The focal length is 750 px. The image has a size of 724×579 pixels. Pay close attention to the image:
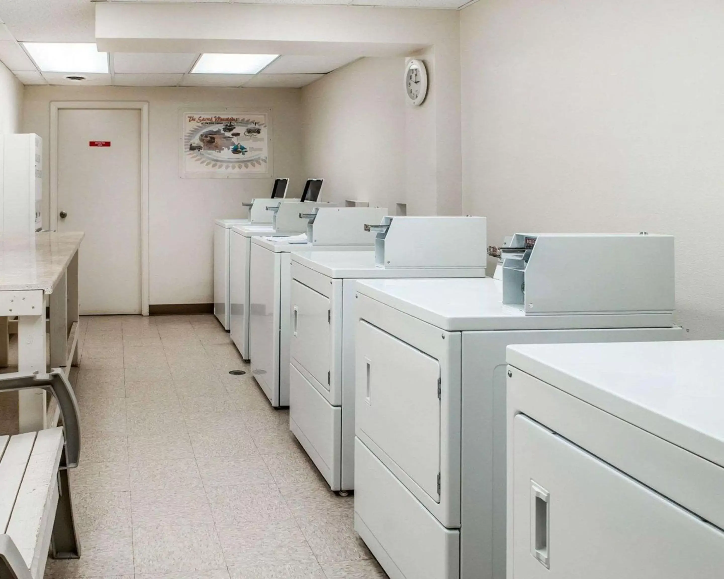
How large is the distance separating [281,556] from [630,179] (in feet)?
5.83

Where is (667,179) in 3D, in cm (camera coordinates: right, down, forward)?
(103, -37, 253)

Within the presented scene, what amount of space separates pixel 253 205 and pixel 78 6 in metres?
2.19

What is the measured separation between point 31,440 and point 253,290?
270 centimetres

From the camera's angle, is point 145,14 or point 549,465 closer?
point 549,465

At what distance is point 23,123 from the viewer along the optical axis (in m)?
6.84

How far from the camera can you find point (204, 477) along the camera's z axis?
3.12 m

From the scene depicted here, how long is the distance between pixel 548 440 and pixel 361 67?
4.65 meters

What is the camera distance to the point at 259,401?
14.1ft

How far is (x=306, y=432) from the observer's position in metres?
3.28

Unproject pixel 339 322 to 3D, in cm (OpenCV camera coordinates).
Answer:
(-9, 12, 283)

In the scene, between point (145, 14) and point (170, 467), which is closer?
point (170, 467)

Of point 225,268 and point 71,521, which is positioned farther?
point 225,268

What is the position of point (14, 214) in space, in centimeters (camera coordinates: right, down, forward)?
(-237, -51, 516)

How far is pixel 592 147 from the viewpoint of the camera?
9.64 feet

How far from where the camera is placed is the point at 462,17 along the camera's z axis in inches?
161

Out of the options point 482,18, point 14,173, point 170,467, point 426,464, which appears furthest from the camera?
point 14,173

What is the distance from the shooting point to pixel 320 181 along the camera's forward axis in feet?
17.8

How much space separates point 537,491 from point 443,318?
1.83 ft

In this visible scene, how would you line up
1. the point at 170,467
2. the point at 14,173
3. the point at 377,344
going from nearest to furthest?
the point at 377,344
the point at 170,467
the point at 14,173

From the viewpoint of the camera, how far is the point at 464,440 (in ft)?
5.80

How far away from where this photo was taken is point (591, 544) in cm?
113

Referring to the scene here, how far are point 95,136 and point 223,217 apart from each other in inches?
55.3
